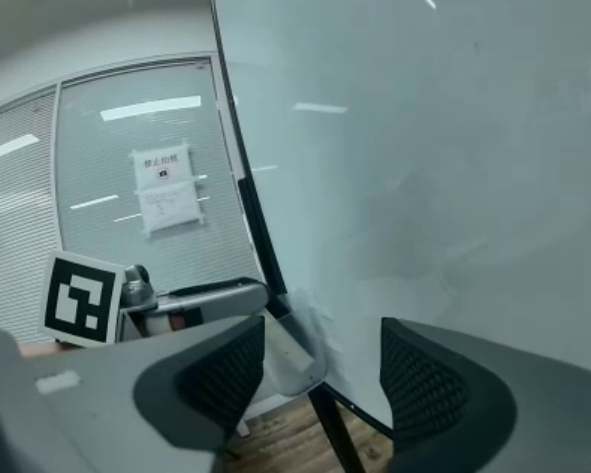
Of the two, the point at 343,144 and the point at 210,72, the one nearest the camera is the point at 343,144.
The range from the camera to the point at 487,312 is 82 millimeters.
The point at 359,313 is at a depth of 174 millimeters.
The distance between the lens and the point at 189,262 is 1201 millimeters.
